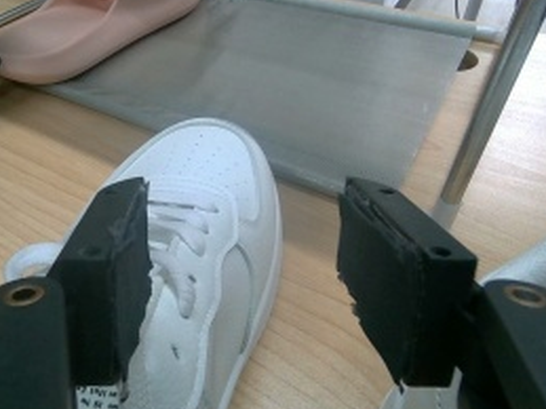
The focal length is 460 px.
Tell me which of the spot at pixel column 199, row 138 and the white sneaker at column 207, row 241 is more distant from the lens.
The spot at pixel column 199, row 138
distance the spot at pixel column 199, row 138 and the white sneaker at column 207, row 241
8.9cm
How much distance separates the camera from the spot at pixel column 209, row 243?
16.0cm
Report the depth difference of the spot at pixel column 382, row 123 with respect to the spot at pixel column 329, row 393.
13.5cm
Quick one: the spot at pixel column 342, row 184 nearer the lens than the spot at pixel column 285, row 369? Yes or no?
No
Depth estimate for the spot at pixel column 98, row 186, please.
28.6cm
How far would I have to move to get from the spot at pixel column 329, row 393 to the spot at pixel column 342, row 184 in a straight line?
13.0cm
